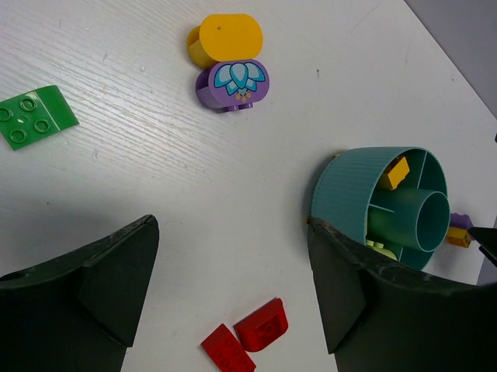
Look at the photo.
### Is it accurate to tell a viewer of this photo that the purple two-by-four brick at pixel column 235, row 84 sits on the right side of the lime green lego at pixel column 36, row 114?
Yes.

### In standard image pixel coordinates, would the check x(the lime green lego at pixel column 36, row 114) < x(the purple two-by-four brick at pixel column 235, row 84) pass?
Yes.

